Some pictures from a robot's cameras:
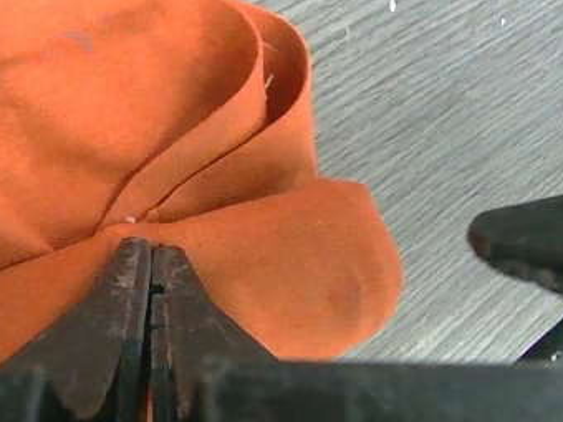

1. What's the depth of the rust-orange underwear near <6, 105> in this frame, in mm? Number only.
138
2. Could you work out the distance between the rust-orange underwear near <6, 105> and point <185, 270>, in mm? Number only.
52
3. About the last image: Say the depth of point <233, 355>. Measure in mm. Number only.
90
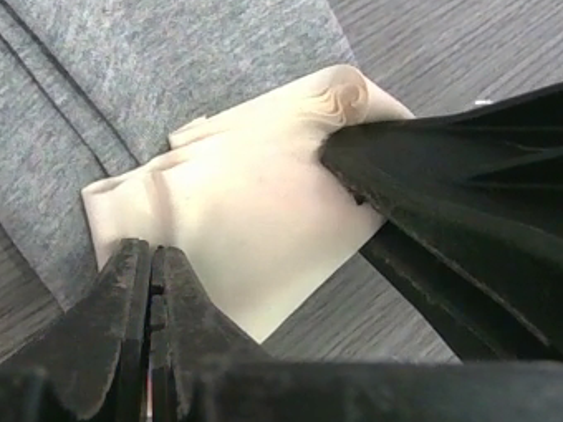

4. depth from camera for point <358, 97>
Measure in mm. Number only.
166
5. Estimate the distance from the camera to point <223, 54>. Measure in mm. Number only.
154
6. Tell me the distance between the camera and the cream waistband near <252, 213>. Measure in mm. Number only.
151
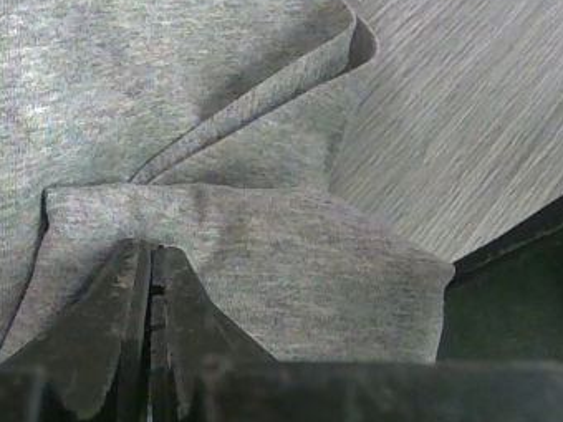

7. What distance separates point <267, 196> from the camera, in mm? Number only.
163
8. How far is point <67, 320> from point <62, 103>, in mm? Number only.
56
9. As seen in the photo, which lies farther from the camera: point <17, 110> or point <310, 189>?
point <310, 189>
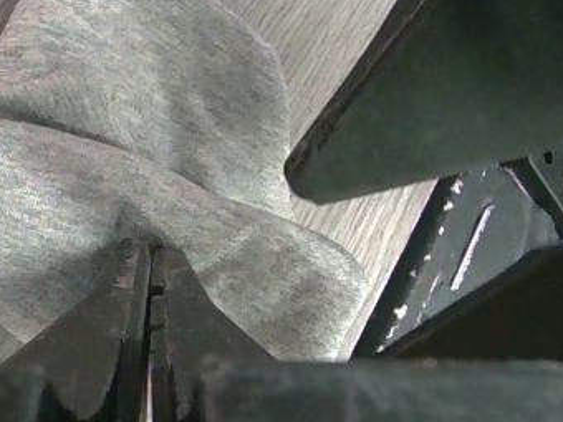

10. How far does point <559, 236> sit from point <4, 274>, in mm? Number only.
238
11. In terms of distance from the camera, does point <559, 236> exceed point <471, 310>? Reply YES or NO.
YES
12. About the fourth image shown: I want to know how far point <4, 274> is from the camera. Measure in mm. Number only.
125
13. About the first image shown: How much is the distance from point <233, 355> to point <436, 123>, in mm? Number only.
154
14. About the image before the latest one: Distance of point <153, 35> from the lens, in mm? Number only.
153
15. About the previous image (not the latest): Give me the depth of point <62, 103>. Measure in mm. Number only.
138
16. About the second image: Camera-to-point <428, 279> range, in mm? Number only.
142
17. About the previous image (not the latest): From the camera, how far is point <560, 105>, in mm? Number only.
301
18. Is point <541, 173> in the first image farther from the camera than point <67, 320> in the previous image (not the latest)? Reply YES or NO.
YES
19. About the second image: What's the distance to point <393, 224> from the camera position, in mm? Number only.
155
